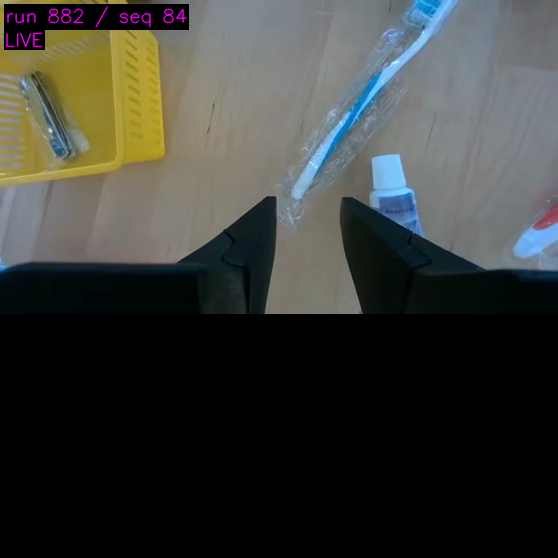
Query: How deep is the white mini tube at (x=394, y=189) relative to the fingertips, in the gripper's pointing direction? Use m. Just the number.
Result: 0.048
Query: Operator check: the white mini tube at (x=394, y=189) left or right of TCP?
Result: right
